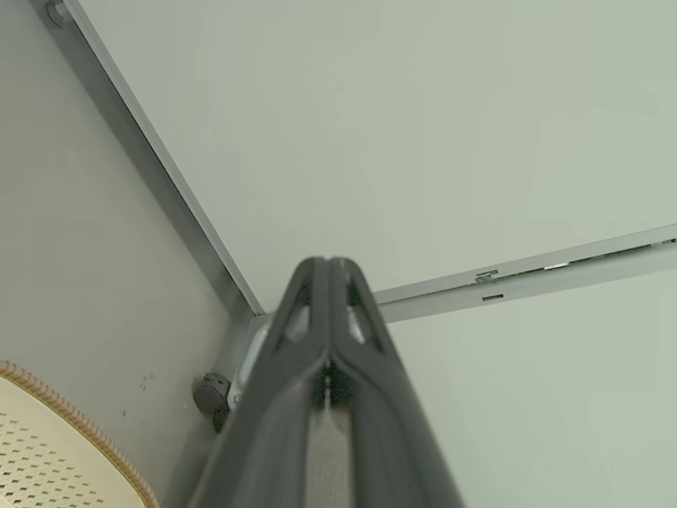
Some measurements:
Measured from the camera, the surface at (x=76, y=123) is 73.9cm away.
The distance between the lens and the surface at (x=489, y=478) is 122.9cm.
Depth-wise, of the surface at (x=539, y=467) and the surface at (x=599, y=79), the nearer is the surface at (x=599, y=79).
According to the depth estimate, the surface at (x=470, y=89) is 70.9cm from the camera.
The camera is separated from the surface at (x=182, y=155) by 80.4cm.
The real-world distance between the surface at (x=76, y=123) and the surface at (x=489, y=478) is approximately 111.9cm.
